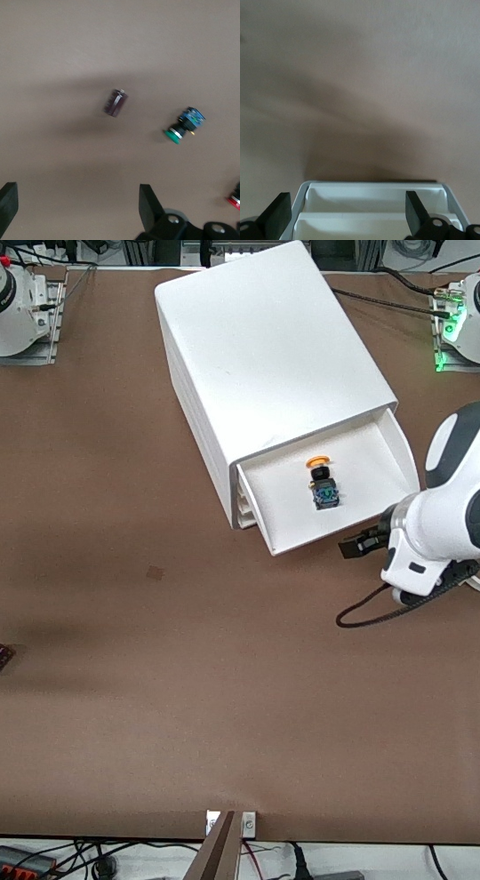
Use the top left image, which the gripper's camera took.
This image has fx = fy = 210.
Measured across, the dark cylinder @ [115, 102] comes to 0.03 m.
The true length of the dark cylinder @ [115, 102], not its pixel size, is 0.06 m.
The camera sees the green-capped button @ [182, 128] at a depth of 0.43 m.
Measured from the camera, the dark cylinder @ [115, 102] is 0.42 m away.
